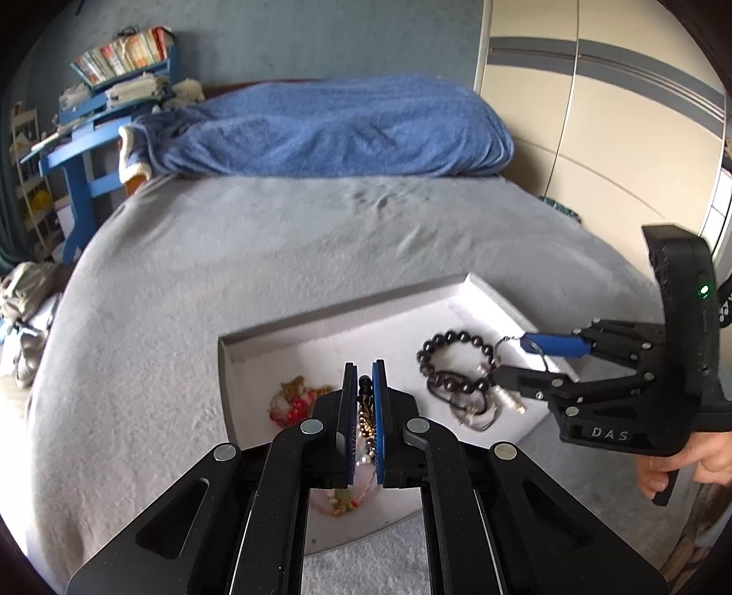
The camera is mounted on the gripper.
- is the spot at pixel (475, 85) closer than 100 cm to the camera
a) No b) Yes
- a
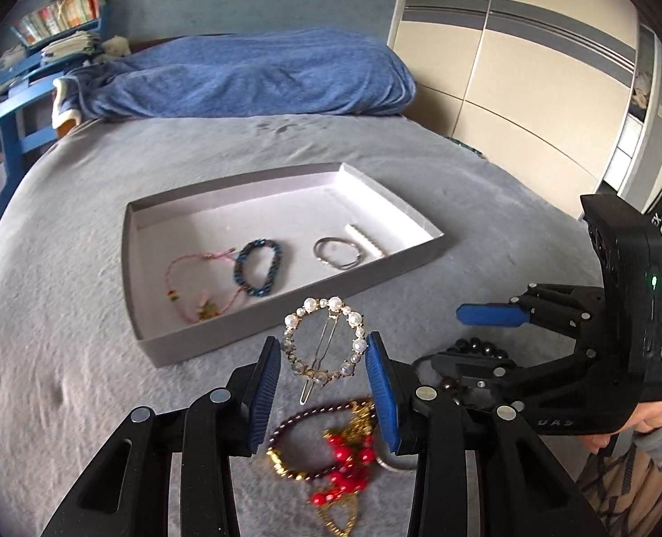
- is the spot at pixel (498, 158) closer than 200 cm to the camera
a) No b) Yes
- b
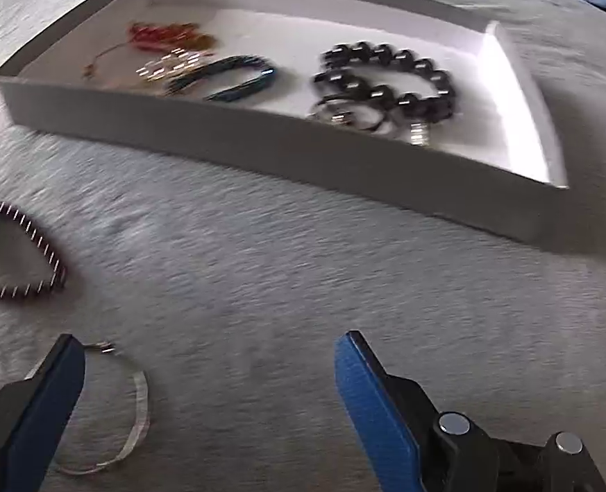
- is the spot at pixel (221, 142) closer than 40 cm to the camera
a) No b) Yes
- b
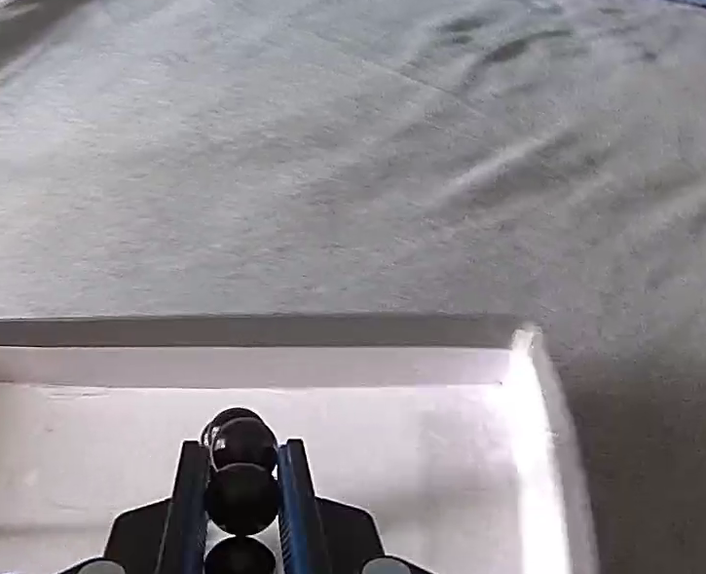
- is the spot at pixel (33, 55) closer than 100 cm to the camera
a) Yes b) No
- a
